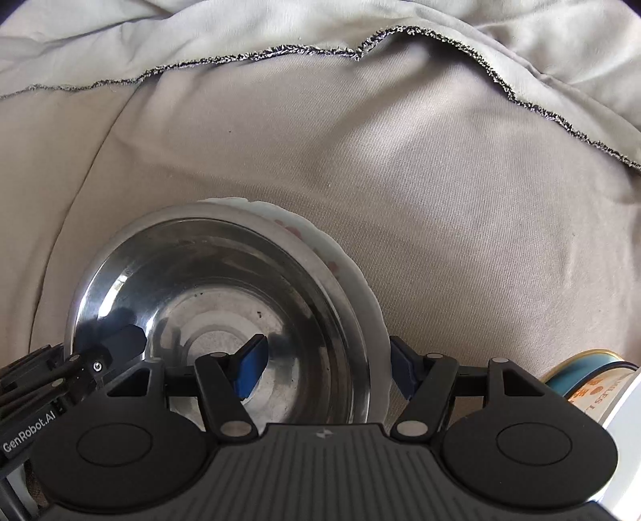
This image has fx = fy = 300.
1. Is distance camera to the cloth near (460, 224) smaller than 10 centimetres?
No.
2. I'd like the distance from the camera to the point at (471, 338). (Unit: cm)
17.5 centimetres.
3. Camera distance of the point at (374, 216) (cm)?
19.1 centimetres.
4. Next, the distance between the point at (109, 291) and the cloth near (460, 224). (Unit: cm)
21.7 centimetres.
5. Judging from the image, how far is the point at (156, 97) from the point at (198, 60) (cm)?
5.6 centimetres.
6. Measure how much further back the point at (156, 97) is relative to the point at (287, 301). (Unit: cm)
8.7 centimetres.
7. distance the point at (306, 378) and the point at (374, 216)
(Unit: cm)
11.0 centimetres.
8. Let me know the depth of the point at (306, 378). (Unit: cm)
13.5 centimetres.
